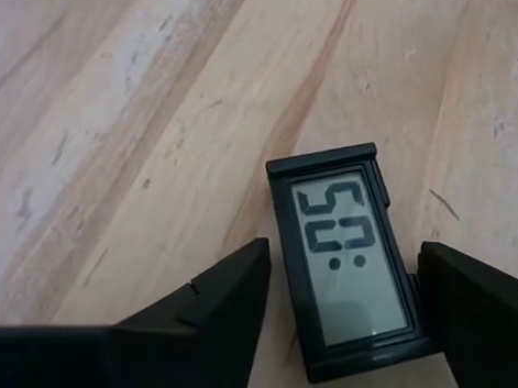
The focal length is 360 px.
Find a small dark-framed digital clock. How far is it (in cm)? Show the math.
Location: (353, 289)
Opposite edges: (286, 273), (397, 247)
Span in the image = √((397 − 286)² + (273 − 247)²) = 114 px
Physical span ≈ 3.2 cm
Distance = focal length × physical span / span in the image = 360 × 3.2 / 114 = 10.1 cm
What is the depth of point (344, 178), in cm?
10.8
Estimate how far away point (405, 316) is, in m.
0.094
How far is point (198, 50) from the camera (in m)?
0.140
